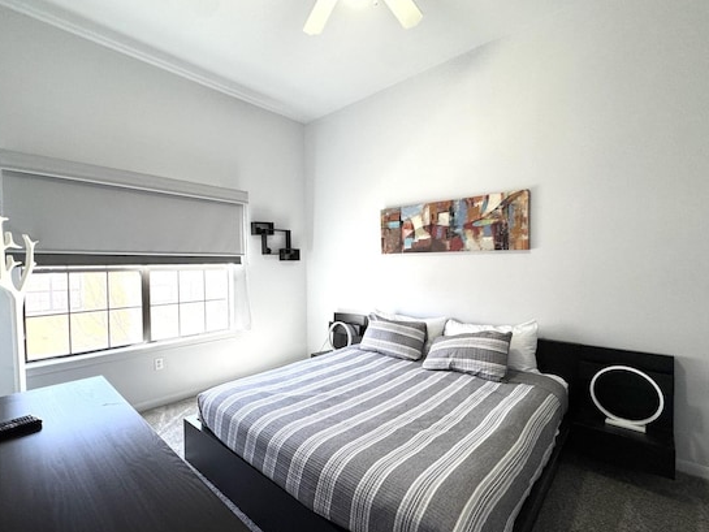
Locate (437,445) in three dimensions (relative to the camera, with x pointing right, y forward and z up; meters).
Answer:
(0.36, 1.48, -0.78)

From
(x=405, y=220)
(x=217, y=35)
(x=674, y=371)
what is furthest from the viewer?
(x=405, y=220)

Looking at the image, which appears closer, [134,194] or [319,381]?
[319,381]

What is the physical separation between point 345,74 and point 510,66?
1.41 m

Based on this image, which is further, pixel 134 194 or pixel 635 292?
pixel 134 194

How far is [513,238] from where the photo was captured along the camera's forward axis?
271 centimetres

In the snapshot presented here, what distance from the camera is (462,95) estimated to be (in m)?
2.98

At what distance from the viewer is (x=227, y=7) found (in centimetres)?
235

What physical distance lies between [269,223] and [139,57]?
5.81ft

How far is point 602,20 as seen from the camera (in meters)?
2.35

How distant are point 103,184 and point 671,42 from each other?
3.93 metres

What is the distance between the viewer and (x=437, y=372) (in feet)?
8.04

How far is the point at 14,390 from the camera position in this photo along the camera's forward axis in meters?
2.21

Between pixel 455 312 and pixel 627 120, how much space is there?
70.3 inches

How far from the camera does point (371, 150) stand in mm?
3605

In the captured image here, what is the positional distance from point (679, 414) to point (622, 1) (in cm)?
264

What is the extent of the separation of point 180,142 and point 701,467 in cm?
445

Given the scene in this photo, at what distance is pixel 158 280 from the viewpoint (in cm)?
310

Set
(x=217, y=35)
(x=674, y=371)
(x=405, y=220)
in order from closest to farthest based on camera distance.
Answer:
(x=674, y=371)
(x=217, y=35)
(x=405, y=220)

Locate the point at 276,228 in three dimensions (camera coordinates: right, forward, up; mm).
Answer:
(-902, 3911, 428)

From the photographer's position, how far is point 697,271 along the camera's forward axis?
2.10m

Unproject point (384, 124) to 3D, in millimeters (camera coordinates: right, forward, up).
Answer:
(296, 3496, 1430)

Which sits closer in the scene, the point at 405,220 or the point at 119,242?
the point at 119,242
